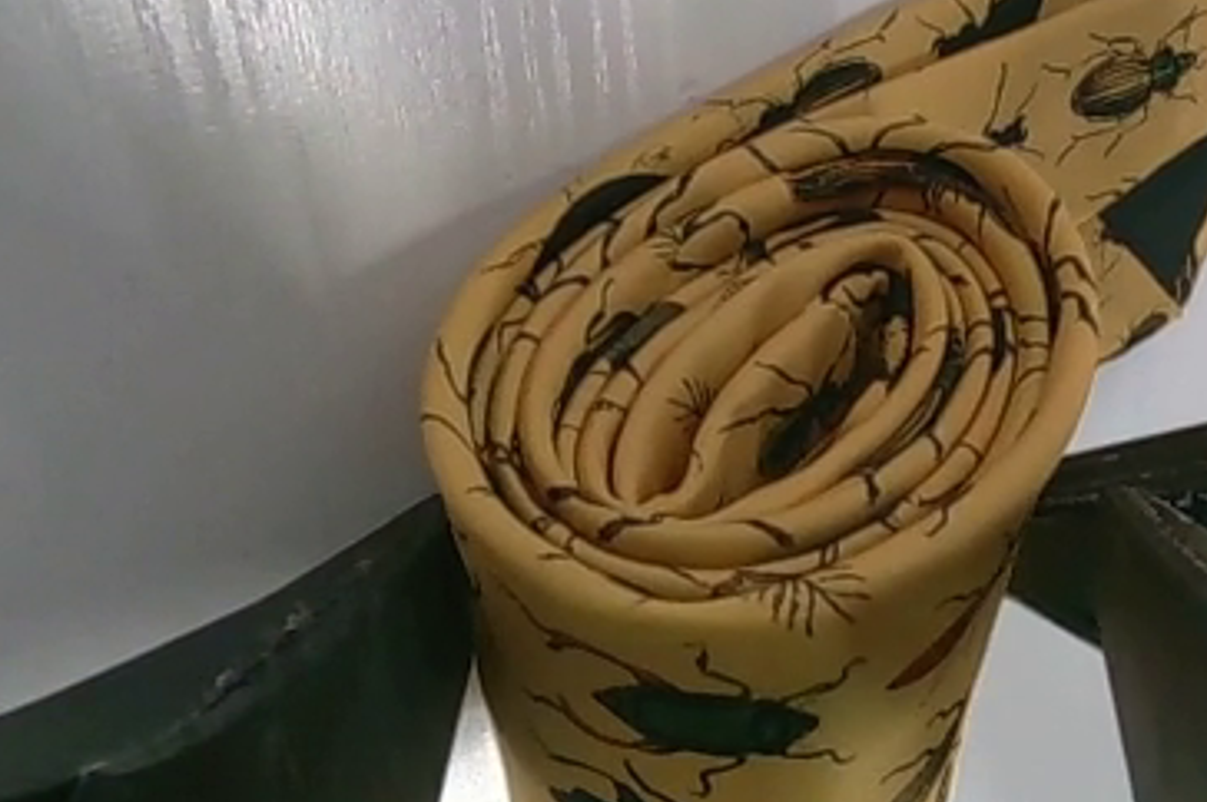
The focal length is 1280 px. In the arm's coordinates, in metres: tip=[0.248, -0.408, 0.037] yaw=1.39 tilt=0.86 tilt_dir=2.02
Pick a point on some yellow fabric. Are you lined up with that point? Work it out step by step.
Yellow fabric: at (761, 386)
Spot straight below the gripper: (774, 534)
Gap right in the picture ≈ -0.007 m
Gap up in the picture ≈ 0.023 m
Picture right, in the arm's axes = (cos(yaw), sin(yaw)) = (cos(1.39), sin(1.39)) = (0.180, 0.984)
Picture up, in the arm's axes = (-sin(yaw), cos(yaw)) = (-0.984, 0.180)
Move = gap right × picture right + gap up × picture up = -0.007 × (0.180, 0.984) + 0.023 × (-0.984, 0.180) = (-0.024, -0.003) m
New position = tip + move = (0.248, -0.408) + (-0.024, -0.003) = (0.224, -0.411) m
Length of the move = √((-0.024)² + (-0.003)²) = 0.024 m
Lined up (within 0.02 m)? 0.024 ≥ 0.02, so no
